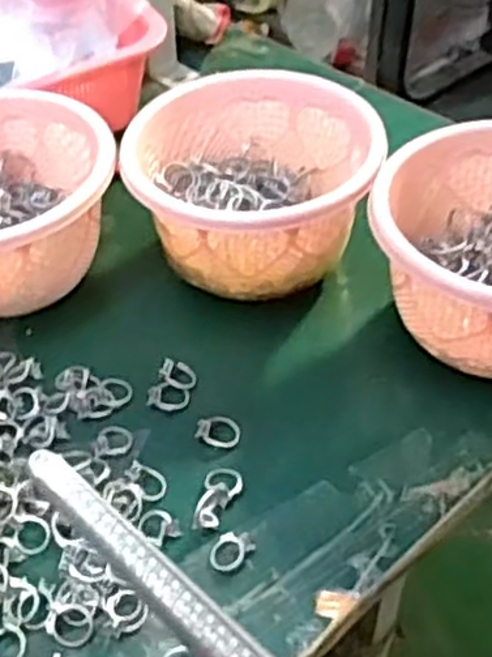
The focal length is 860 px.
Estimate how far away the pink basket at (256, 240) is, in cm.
53.0
